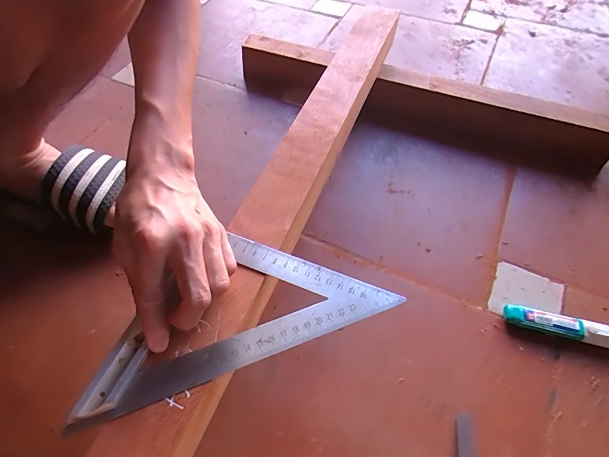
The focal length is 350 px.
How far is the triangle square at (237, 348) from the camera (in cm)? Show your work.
Edges: (61, 433), (402, 295)
Physical size: about 29.8 cm
Size in pixels = sqrt((402 - 61)^2 + (433 - 295)^2) = 368 px
Depth = focal length * physical size / size in pixels = 350 * 29.8 / 368 = 28.3 cm
